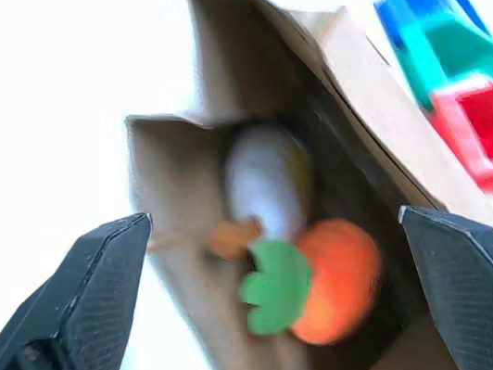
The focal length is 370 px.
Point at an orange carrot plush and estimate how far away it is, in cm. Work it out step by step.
Position in the image: (341, 252)
Endpoints: (333, 342), (341, 218)
Size in the image = √((341 − 333)² + (342 − 218)²) = 124 px
Physical size ≈ 6.4 cm
Distance from the camera = focal length × physical size / size in the image = 370 × 6.4 / 124 = 19.1 cm
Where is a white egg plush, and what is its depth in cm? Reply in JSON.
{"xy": [269, 165], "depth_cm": 20.9}
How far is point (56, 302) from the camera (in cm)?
6.1
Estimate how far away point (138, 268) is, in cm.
9.2
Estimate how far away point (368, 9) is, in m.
0.52
